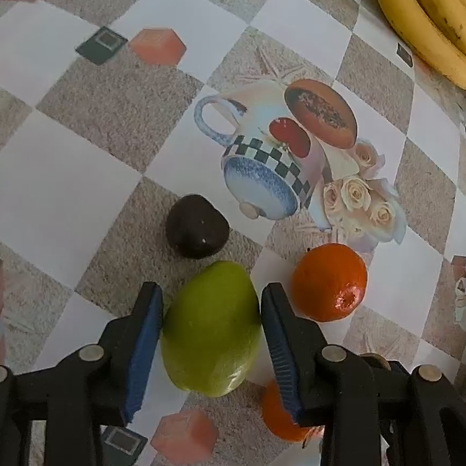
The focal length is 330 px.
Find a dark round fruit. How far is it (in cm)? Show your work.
Position in the image: (197, 230)
Endpoints: (172, 206), (217, 251)
Size in pixels = sqrt((217 - 172)^2 + (251 - 206)^2) = 64 px
Actual size: about 2.6 cm
Distance = focal length * actual size / size in pixels = 330 * 2.6 / 64 = 13.4 cm
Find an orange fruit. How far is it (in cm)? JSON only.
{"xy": [329, 280], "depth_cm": 13.4}
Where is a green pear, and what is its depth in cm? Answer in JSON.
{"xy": [212, 322], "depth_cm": 11.1}
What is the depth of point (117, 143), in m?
0.15
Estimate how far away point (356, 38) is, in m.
0.22
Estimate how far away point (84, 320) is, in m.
0.13
